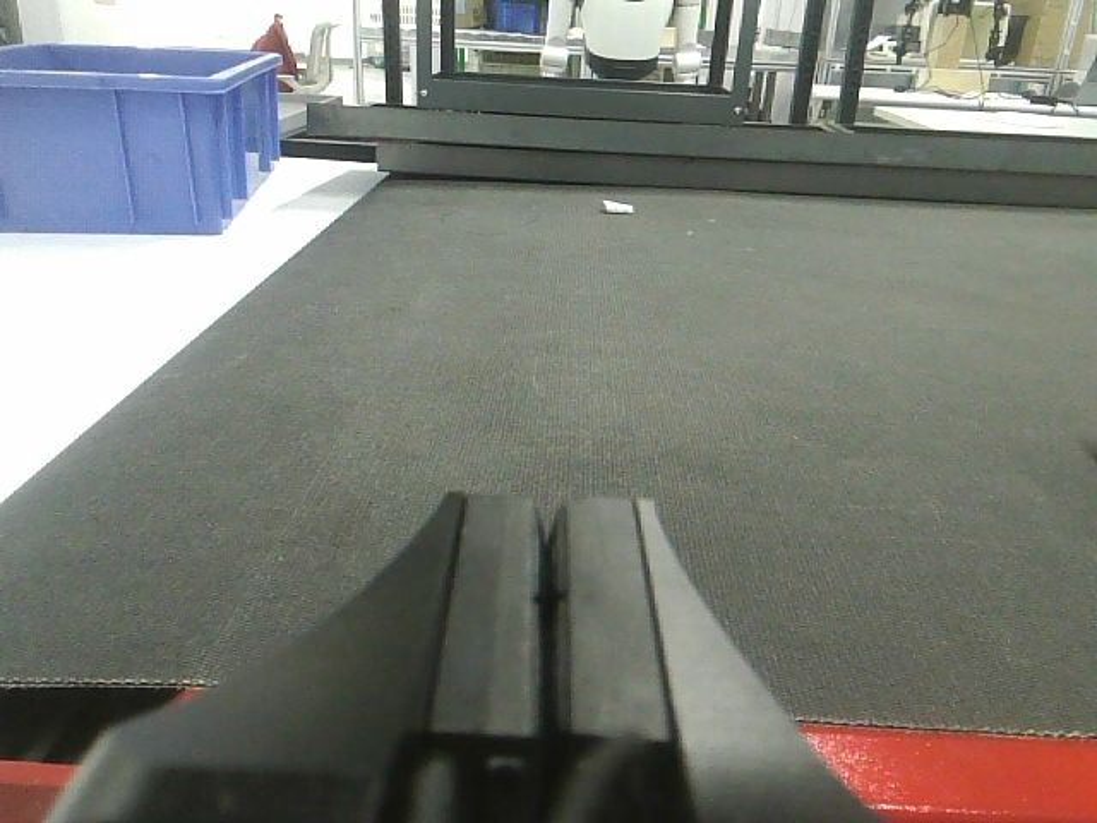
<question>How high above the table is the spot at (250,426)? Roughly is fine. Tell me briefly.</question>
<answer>It's 0 centimeters up.</answer>
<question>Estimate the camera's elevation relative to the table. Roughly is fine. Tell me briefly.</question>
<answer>The camera is at 20 centimeters.</answer>
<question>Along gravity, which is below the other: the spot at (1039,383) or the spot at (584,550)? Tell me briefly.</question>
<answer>The spot at (1039,383) is lower.</answer>
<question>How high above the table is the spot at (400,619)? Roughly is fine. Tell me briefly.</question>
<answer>Its height is 15 centimeters.</answer>
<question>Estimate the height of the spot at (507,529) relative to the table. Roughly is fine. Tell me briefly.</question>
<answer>It's 14 centimeters up.</answer>
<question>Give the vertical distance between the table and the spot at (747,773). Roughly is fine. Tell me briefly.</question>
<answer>It's 15 centimeters up.</answer>
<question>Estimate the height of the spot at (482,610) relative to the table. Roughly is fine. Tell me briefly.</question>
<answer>Its height is 15 centimeters.</answer>
